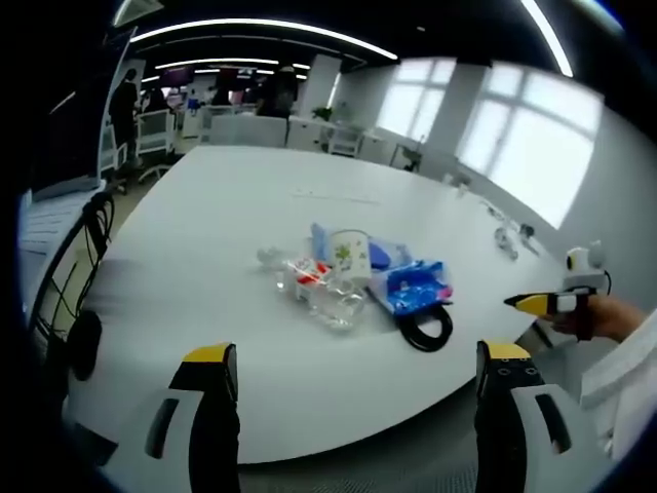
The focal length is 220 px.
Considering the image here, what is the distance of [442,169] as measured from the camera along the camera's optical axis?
5.187 ft

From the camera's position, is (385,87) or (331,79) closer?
(385,87)

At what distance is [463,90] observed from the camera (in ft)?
7.197

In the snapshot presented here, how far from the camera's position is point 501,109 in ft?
5.849

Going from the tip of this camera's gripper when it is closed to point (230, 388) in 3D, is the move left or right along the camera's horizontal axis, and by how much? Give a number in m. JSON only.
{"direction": "left", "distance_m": 0.050}

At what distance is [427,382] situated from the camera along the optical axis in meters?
0.251

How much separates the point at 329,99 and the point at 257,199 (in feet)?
18.883

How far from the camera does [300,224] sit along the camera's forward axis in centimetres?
47.6

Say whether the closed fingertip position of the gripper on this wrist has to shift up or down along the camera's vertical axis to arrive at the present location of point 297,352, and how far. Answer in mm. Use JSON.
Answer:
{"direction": "down", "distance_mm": 72}

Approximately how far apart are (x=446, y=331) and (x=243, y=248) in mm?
383

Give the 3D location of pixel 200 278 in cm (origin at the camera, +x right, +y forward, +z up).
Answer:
(-23.2, 27.7, -3.9)

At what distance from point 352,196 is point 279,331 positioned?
53.2 cm

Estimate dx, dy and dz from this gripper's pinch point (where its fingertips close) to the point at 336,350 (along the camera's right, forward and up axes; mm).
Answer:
(-16, 139, -75)

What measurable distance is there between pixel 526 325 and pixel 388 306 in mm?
427

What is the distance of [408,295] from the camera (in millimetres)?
335

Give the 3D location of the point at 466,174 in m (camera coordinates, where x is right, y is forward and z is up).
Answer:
(1.516, 2.435, 1.038)

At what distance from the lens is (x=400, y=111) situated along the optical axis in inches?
134.77

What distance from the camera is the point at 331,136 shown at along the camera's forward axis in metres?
2.958

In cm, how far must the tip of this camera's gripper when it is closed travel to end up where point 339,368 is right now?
15.1

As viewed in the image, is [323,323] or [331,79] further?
[331,79]

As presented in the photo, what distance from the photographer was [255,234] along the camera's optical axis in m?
0.402

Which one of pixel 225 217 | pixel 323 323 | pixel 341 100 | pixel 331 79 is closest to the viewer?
pixel 323 323

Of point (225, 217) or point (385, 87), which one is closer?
point (225, 217)

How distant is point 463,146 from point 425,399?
10.149ft

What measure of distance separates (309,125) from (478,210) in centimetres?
264.6

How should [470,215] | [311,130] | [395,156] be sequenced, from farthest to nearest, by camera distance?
[395,156], [311,130], [470,215]

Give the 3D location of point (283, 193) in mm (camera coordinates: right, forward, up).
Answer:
(-189, 581, 169)
